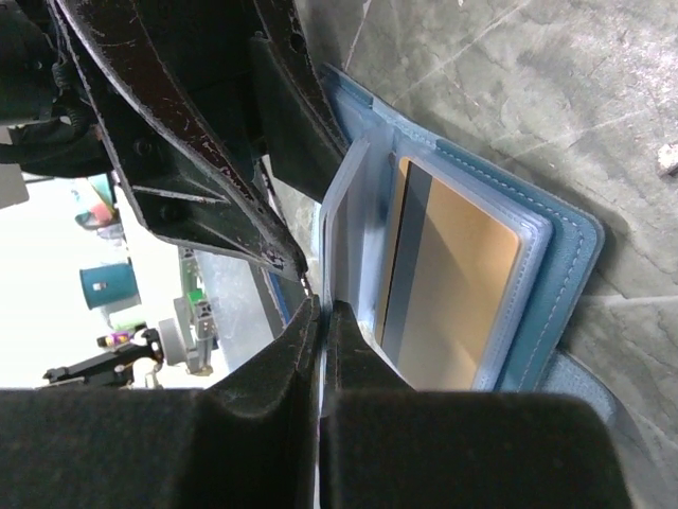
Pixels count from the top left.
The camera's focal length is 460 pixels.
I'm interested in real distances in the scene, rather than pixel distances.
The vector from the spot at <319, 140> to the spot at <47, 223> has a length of 3.33 m.
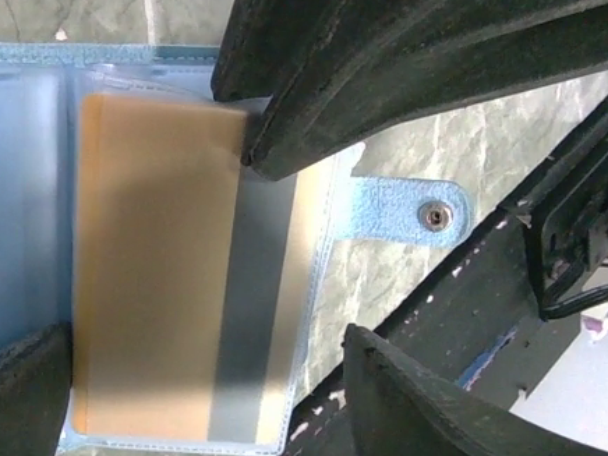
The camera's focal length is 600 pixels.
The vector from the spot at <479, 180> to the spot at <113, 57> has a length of 0.18 m.
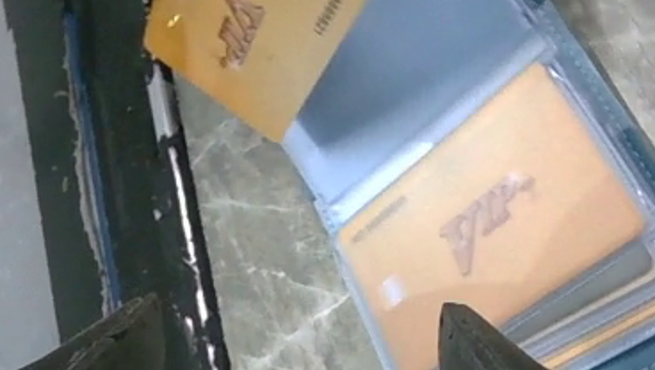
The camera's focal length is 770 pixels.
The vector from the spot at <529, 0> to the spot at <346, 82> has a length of 0.06 m.
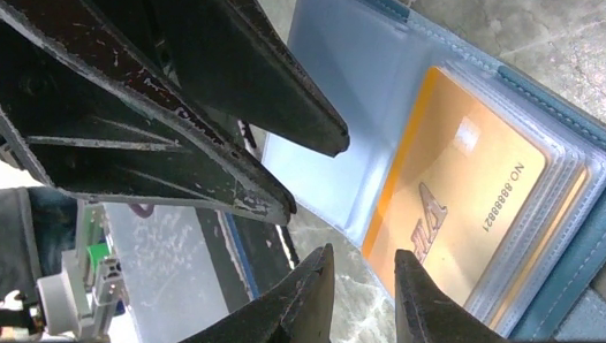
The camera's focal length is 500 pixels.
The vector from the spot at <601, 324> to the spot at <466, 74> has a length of 0.08 m.
